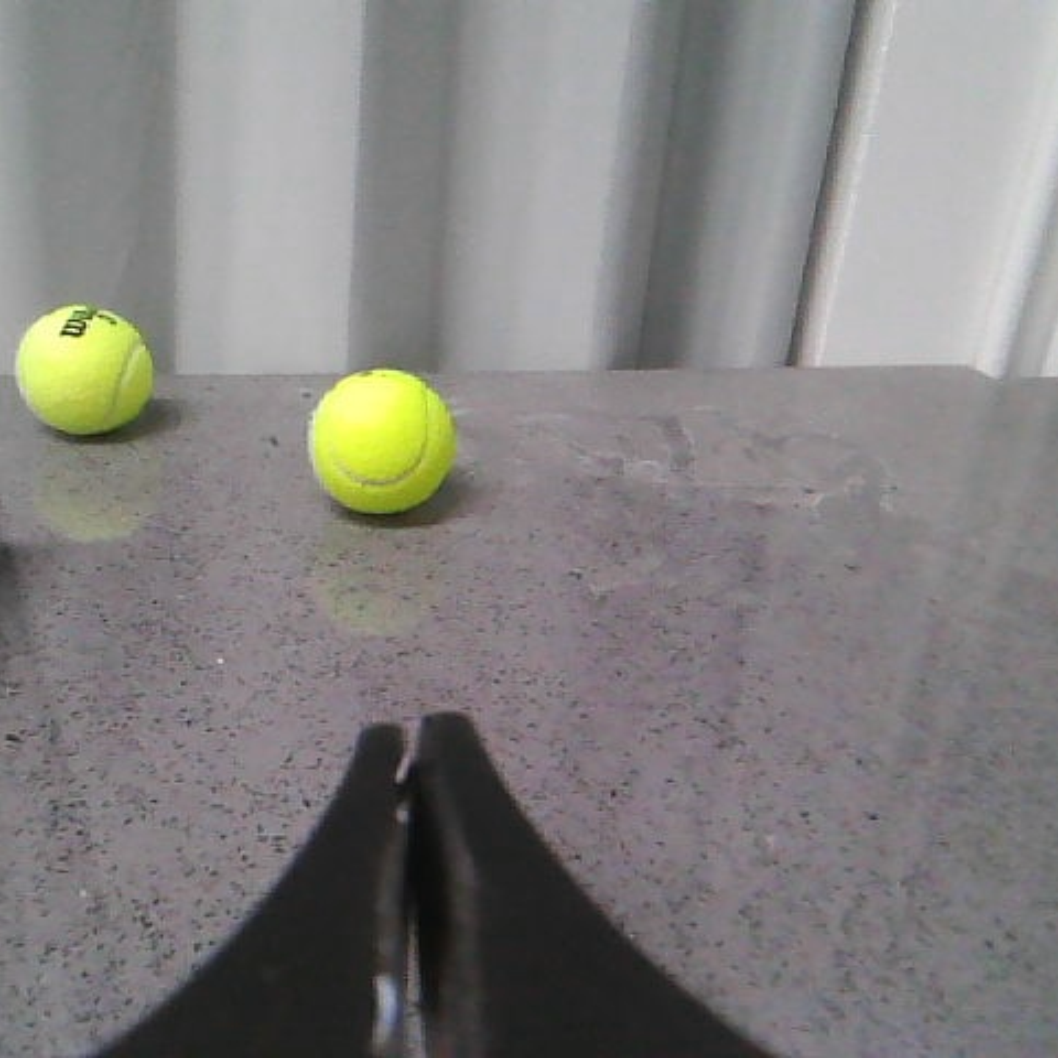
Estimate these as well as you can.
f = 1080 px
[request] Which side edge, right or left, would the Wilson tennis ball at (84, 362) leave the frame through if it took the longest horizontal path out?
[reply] Right.
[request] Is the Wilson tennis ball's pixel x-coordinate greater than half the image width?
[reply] No.
